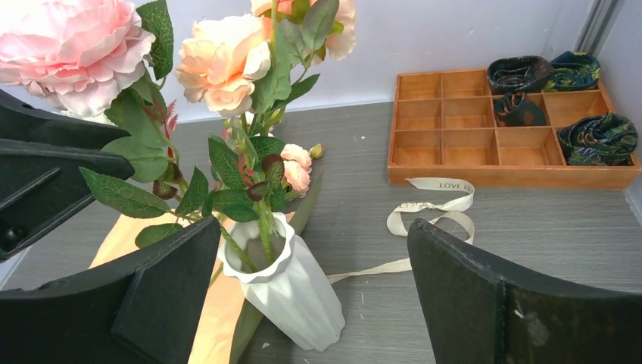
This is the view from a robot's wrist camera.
Input: Seen from the wrist camera, if a straight sideways move brings the gripper against the peach rose bloom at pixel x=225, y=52, which side of the peach rose bloom, right or left, stays untouched?
Output: Left.
Input: If the peach rose bloom were moved to exactly where the plain white ribbed ceramic vase is, would it look bigger in the photo?
Output: No.
Input: In a 180-degree rotated copy of this photo, is the gripper to the right of the peach rose bloom?
Output: No.
